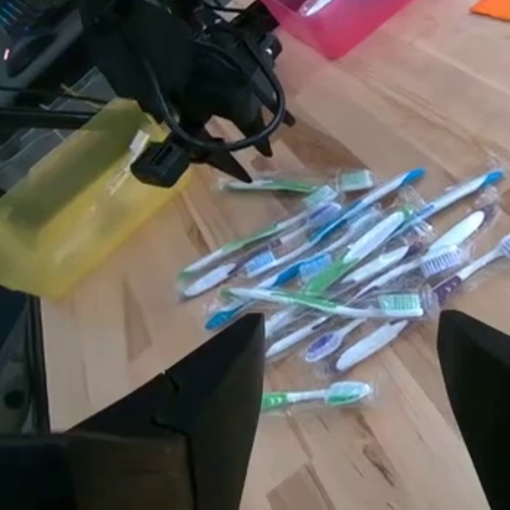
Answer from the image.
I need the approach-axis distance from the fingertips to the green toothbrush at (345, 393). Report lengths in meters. 0.180 m
